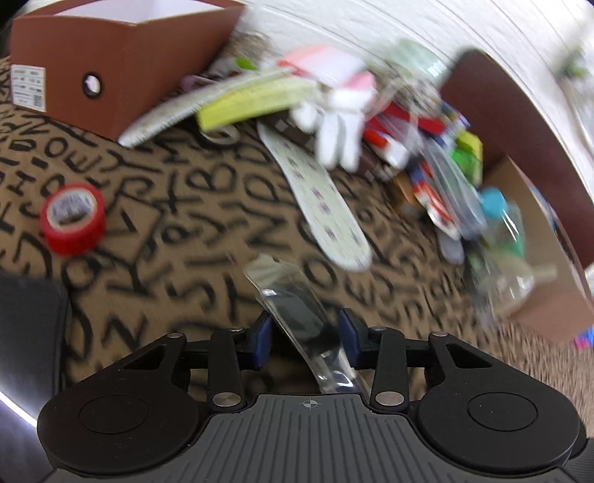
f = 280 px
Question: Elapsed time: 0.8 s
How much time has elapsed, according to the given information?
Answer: The elapsed time is 0.8 s.

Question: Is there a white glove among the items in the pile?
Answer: Yes, there is.

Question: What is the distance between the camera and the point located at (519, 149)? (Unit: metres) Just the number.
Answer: 0.412

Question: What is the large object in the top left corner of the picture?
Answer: It is a reddish-brown box with a white label on its side.

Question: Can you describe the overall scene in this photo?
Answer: A black gripper reaches over a surface covered in a brown cloth printed with black letters, with a clear plastic-wrapped item between its fingers. Around it are a roll of tape, a brown box and a cluttered pile of mixed items. A white brick wall is visible in the background.

